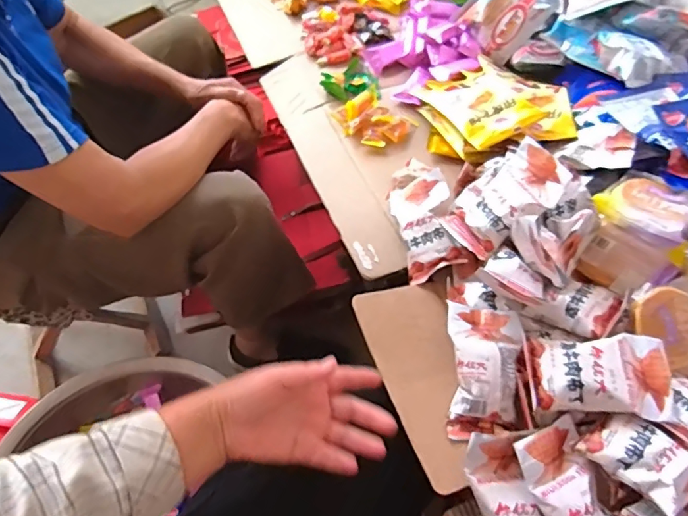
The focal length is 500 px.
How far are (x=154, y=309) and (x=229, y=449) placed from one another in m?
0.71

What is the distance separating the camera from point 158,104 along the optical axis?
88.5cm

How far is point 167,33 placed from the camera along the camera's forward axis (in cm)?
87.9

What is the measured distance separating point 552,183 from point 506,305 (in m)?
0.14

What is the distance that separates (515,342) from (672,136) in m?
0.33

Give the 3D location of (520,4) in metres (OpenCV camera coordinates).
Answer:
(0.269, -0.386, 0.769)

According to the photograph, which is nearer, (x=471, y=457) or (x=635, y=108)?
(x=471, y=457)

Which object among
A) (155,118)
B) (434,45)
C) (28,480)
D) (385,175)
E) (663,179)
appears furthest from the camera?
(155,118)

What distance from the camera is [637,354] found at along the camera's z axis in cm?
47.5

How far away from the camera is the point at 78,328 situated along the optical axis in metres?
1.06

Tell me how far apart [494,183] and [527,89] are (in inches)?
8.95

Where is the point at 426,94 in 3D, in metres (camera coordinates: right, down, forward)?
(0.124, -0.246, 0.759)

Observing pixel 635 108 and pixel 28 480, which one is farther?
pixel 635 108

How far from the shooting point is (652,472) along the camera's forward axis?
427 millimetres

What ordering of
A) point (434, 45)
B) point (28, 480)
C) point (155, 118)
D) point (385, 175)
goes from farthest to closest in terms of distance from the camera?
point (155, 118), point (434, 45), point (385, 175), point (28, 480)

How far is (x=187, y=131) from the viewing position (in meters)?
0.69

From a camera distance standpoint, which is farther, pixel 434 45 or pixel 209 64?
pixel 209 64

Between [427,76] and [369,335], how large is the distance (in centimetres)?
46.4

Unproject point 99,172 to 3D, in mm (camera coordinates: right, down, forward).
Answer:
(-270, -94, 556)

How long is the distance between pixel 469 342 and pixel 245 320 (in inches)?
17.73

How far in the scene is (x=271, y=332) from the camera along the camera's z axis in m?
1.03

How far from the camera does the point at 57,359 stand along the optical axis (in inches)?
40.93

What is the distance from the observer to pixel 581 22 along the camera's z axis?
0.74m
